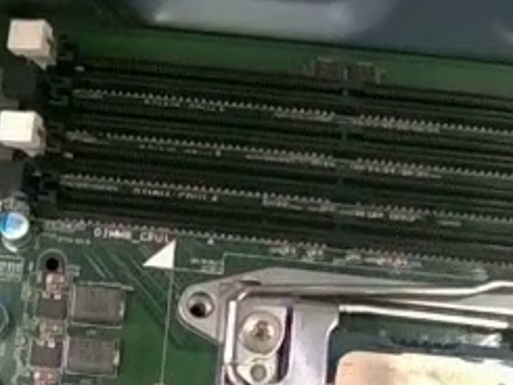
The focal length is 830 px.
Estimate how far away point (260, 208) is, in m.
0.179
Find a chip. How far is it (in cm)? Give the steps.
Location: (93, 304)
Opposite edges: (70, 303), (124, 303)
Span in the image = 124 - 70 = 54 px
Actual span ~ 1.1 cm
Depth = focal length * actual span / span in the image = 830 * 1.1 / 54 = 16.9 cm
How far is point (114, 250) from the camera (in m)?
0.178
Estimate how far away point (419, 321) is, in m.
0.172
